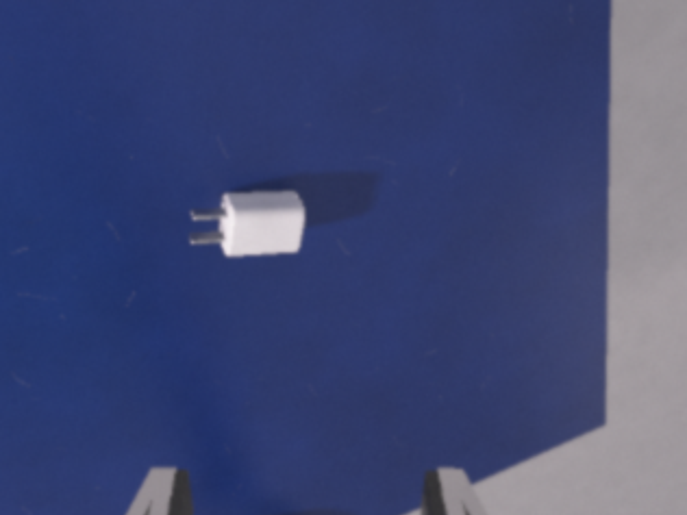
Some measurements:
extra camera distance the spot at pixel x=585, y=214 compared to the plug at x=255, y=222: 10.0 centimetres
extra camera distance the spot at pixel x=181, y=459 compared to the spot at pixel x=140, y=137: 12.5 centimetres
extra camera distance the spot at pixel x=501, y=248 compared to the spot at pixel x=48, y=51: 14.9 centimetres
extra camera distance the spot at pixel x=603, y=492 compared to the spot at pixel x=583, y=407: 194.6 centimetres
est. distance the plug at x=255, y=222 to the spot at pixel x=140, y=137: 6.1 centimetres
